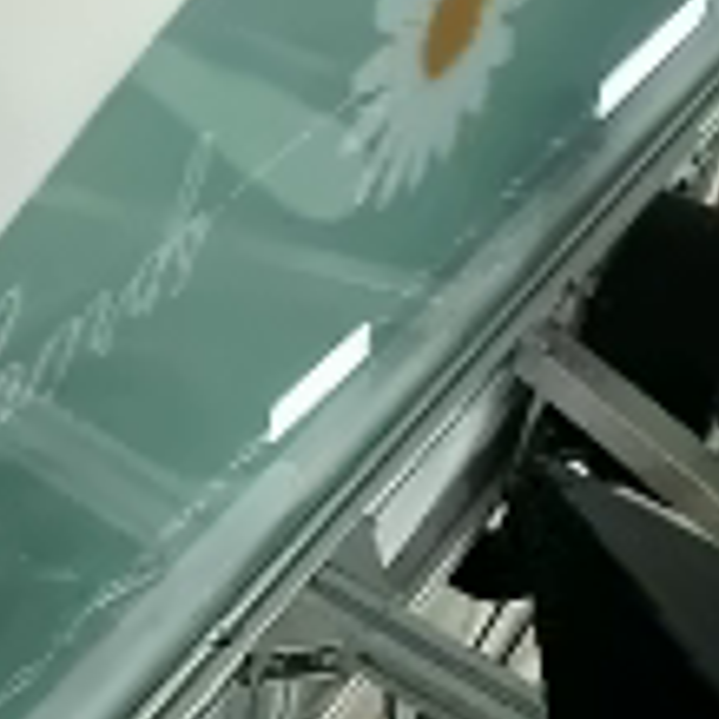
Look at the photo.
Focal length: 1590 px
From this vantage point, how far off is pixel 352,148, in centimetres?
Depth: 44.2 centimetres.
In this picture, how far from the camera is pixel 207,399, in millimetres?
Its depth is about 435 millimetres.
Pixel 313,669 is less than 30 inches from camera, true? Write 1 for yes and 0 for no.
1
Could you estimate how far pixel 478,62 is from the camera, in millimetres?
It's about 499 millimetres away.
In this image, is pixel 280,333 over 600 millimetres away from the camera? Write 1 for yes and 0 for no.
0
